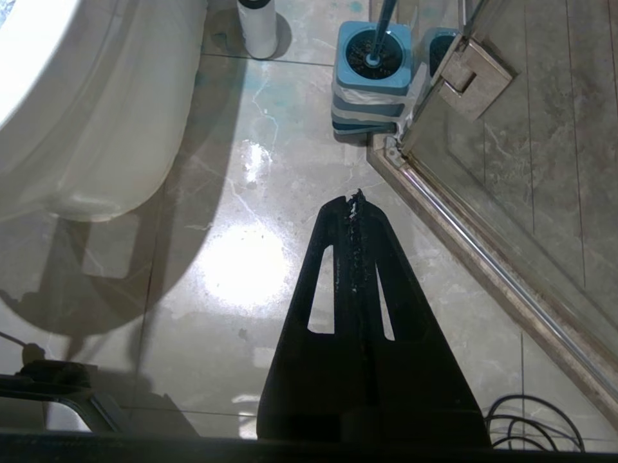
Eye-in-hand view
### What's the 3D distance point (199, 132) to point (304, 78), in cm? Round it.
20 cm or so.

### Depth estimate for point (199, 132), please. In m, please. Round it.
Maybe 0.69 m.

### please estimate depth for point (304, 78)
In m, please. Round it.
About 0.71 m from the camera.

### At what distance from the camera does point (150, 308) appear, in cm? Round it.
Its depth is about 62 cm.

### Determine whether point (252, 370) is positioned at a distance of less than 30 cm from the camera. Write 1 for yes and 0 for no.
0

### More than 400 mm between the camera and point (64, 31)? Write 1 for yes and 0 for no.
0

